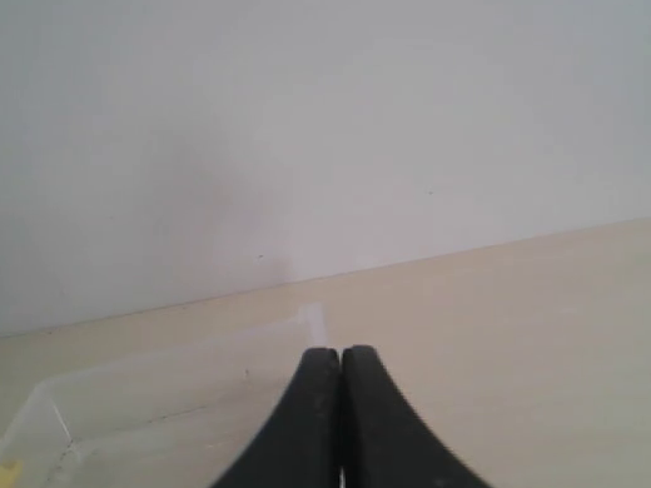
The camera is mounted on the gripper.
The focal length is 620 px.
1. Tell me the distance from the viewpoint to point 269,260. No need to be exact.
29in
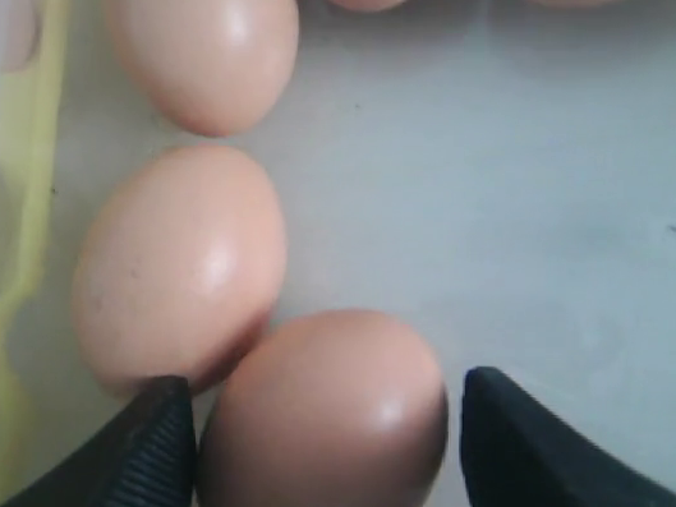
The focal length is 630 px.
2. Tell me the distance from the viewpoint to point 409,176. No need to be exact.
6in
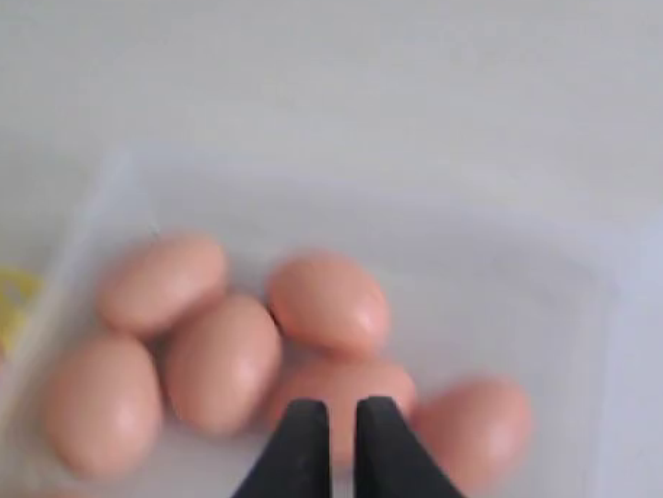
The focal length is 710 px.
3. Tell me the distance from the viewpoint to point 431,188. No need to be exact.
14in
